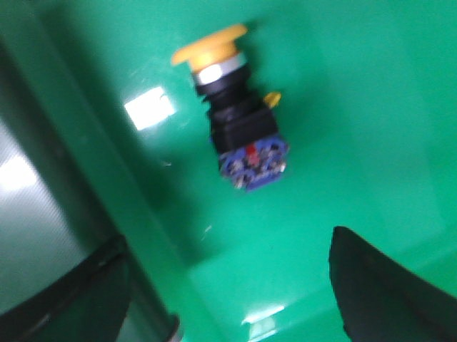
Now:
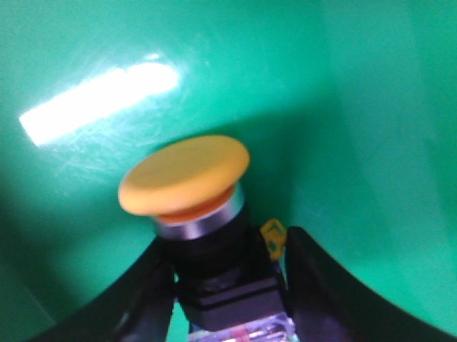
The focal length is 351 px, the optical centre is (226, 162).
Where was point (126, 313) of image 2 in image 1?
on the gripper
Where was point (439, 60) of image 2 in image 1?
out of view
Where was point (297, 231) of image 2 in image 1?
on the gripper
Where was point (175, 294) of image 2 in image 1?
on the gripper
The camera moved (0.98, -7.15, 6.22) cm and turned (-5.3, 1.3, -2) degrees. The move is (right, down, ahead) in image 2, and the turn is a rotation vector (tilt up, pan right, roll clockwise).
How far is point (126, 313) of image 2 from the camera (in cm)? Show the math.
Match in image 1: it moves with the camera, so can't triangulate
Depth by eye ≈ 7.0 cm
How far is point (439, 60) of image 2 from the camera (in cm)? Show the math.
Match in image 1: out of view, so can't triangulate
Depth by eye ≈ 11.6 cm
